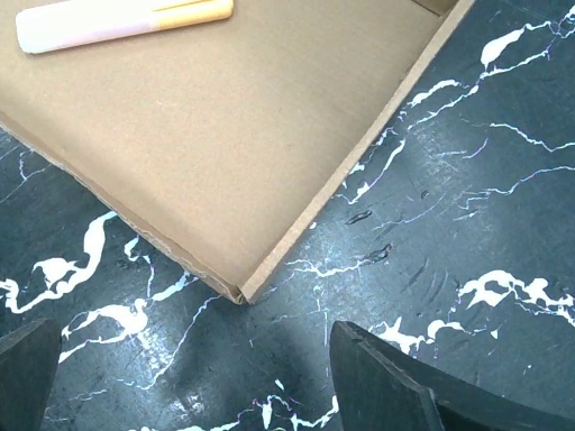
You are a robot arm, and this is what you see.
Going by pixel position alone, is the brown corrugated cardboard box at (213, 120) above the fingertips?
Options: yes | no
yes

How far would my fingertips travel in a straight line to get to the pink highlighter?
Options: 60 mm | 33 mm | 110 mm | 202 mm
202 mm

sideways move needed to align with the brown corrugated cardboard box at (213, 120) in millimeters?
8 mm to the right

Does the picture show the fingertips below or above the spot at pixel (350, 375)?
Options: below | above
above

